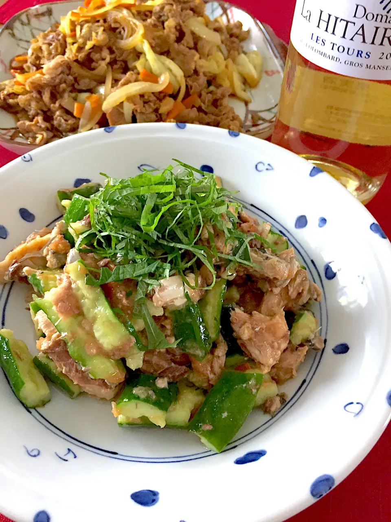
The onion slice seen at x=134, y=91: how wide?
0.3 inches.
Next: overall length of the onion slice seen at x=134, y=91.
(A) 0.9 inches
(B) 2.0 inches
(B) 2.0 inches
Give the true size of the sliced cucumber piece seen at x=102, y=316 along its longest axis.
(A) 1.2 inches
(B) 2.3 inches
(C) 0.4 inches
(D) 0.7 inches
(B) 2.3 inches
Can you tell how far the onion slice seen at x=134, y=91 is from the camera?
(A) 29.3 inches
(B) 17.7 inches
(B) 17.7 inches
